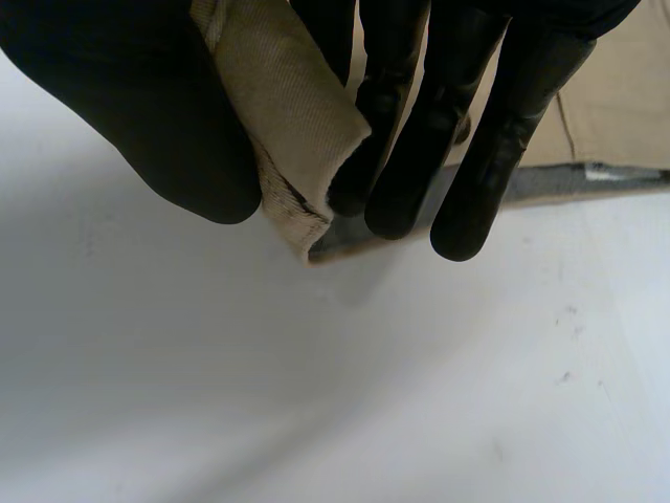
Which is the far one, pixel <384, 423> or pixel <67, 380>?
Pixel <384, 423>.
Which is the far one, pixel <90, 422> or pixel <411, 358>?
Pixel <411, 358>.
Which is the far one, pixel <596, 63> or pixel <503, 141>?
Pixel <596, 63>.
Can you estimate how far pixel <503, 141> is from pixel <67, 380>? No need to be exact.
0.15 m.
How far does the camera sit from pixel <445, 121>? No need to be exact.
0.13 m.
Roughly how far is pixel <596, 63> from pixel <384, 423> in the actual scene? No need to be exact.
0.26 m.
